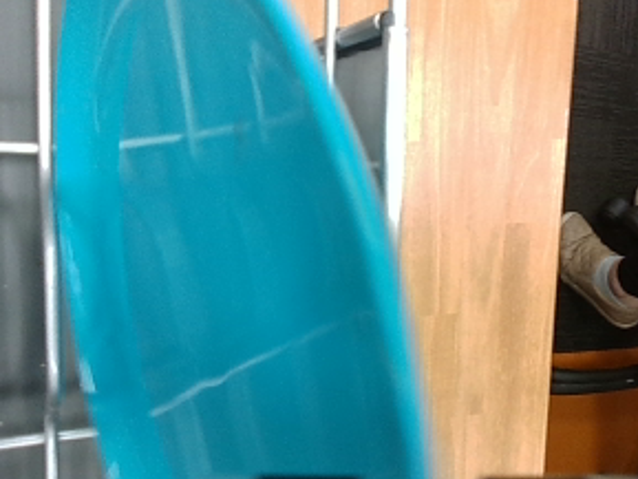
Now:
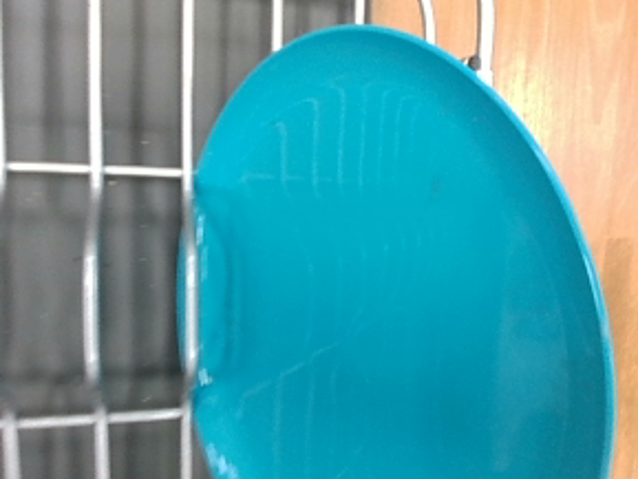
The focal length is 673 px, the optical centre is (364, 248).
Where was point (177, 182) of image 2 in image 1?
[33, 159]
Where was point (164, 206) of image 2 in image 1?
[18, 190]
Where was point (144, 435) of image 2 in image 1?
[0, 465]
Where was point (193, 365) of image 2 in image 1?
[55, 381]
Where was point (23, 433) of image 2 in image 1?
out of view
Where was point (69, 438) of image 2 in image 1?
out of view
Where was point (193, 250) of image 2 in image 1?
[54, 240]
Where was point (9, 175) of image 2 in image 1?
out of view
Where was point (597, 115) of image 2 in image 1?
[495, 97]
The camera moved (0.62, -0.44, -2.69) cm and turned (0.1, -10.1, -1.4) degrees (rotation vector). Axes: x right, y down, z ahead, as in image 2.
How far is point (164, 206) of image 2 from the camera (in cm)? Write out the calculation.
Match in image 1: (18, 190)
Lens distortion: small
Without the rotation = (18, 190) rotated by (-0.1, 10.1, 1.4) degrees = (158, 189)
Disparity in y = 189 - 206 = -17 px
Pixels from centre = 189 - 248 = -59 px
Depth = (focal length * move down - pixels from centre * move ahead) / disparity = (673 * (-0.44) - (-59) * (-2.69)) / (-17) = (-296.12 - 158.71) / (-17) = -454.83 / (-17) = 26.8 cm
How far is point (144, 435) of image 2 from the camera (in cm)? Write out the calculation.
Match in image 1: (0, 465)
Lens distortion: small
Without the rotation = (0, 465) rotated by (-0.1, 10.1, 1.4) degrees = (137, 443)
Disparity in y = 443 - 435 = 8 px, too small to triangulate
Estimated depth: about 26.8 cm
